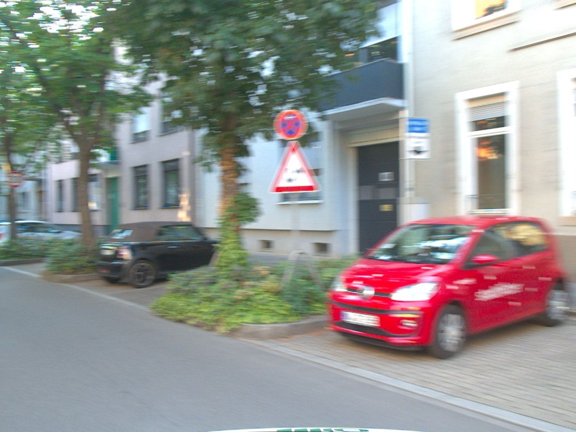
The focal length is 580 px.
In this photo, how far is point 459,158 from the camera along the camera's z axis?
42.5 feet

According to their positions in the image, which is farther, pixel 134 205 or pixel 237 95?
pixel 134 205

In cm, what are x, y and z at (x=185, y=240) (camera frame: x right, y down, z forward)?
(-265, 61, 1502)

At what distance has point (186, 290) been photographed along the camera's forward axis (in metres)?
9.18

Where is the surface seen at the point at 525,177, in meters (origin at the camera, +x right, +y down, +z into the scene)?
(4.80, -0.74, 11.71)

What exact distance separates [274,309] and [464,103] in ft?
24.2

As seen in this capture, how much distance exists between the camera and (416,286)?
6.29 meters

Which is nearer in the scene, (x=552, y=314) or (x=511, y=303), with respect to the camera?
(x=511, y=303)

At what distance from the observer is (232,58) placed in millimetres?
7727

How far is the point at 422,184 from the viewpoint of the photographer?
13807mm

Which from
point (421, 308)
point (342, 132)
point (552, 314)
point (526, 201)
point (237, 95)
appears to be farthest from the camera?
point (342, 132)

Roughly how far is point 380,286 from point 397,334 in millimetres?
543

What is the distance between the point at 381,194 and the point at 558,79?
5735 millimetres

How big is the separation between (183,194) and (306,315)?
16.2 m

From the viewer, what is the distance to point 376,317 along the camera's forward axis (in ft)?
20.9

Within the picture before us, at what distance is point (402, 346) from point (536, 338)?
202cm

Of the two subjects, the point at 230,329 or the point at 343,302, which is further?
the point at 230,329

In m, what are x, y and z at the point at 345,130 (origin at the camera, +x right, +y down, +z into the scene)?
(1.62, -2.30, 16.36)

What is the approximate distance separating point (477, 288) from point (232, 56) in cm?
417

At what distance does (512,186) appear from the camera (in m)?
11.8

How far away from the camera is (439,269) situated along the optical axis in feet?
21.2

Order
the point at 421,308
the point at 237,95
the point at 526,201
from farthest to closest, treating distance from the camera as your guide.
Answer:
the point at 526,201
the point at 237,95
the point at 421,308

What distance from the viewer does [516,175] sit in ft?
39.0
